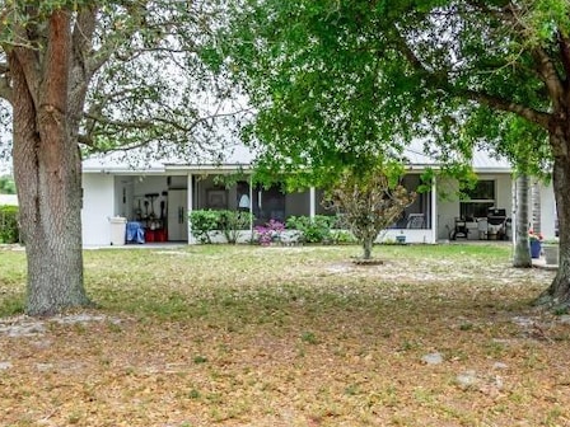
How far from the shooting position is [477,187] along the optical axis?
25.6 meters

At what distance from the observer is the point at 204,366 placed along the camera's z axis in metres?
6.39

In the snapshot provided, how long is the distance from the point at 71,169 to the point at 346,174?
768 cm

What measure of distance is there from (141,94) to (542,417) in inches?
313

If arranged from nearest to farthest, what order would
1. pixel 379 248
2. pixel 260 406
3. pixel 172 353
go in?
pixel 260 406, pixel 172 353, pixel 379 248

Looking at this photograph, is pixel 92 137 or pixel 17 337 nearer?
pixel 17 337

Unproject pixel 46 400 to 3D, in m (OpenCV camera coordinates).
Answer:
(-1.78, 1.40, 5.36)

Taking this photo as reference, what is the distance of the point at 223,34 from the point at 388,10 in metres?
1.83

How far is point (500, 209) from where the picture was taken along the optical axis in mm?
25497

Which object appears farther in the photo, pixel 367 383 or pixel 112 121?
pixel 112 121

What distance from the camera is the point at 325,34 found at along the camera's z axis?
698 cm

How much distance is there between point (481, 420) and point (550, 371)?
5.15 ft

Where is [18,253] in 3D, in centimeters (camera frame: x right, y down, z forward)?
(-761, 114, 2051)

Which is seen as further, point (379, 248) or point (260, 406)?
point (379, 248)

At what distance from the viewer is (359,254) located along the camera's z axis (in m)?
19.2

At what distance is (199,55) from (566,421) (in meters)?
5.67

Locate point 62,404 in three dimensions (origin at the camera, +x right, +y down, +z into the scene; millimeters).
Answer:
(-1624, 1403, 5257)

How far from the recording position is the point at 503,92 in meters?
9.95

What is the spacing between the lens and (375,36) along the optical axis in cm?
791

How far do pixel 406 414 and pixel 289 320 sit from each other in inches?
155

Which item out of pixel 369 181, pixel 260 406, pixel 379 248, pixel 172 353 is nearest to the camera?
pixel 260 406

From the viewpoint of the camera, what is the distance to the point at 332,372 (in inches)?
240

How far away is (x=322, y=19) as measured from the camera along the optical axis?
6764mm
